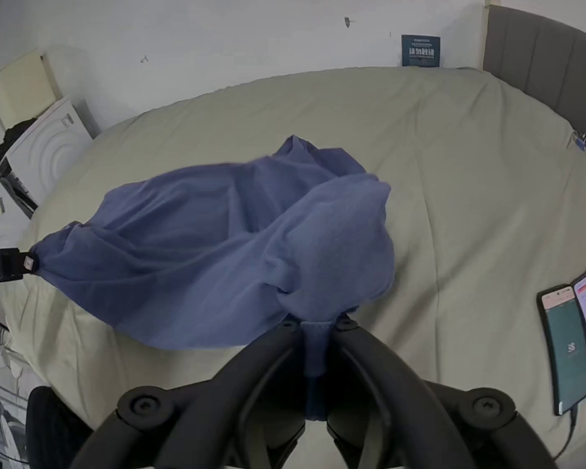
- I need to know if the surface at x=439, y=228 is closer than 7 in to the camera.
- No.
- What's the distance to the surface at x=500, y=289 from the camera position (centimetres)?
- 19.9 cm.
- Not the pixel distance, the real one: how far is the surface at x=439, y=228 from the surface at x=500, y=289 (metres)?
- 0.112 m.
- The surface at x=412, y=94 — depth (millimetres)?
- 483 mm.
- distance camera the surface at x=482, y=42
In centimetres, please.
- 53.1 cm.
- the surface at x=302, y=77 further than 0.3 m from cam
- Yes.
